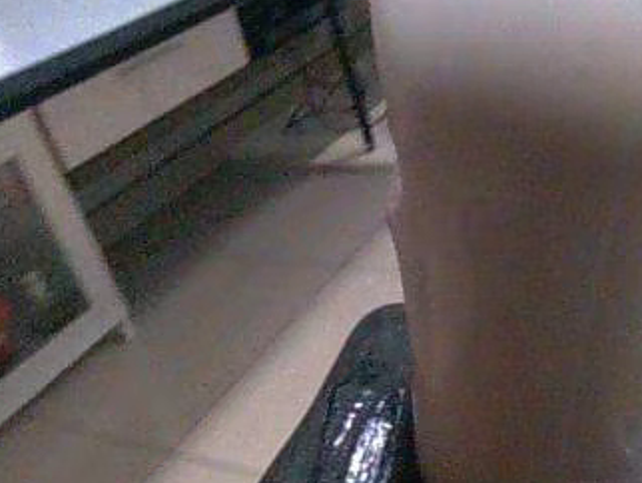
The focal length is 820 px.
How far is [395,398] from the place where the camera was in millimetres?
67

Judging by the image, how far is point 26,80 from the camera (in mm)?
634

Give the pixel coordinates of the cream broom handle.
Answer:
[597,168]

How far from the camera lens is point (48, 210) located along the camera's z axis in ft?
4.586

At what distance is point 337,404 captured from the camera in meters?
0.069

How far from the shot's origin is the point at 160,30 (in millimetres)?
740

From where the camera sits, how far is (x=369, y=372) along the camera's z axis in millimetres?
73
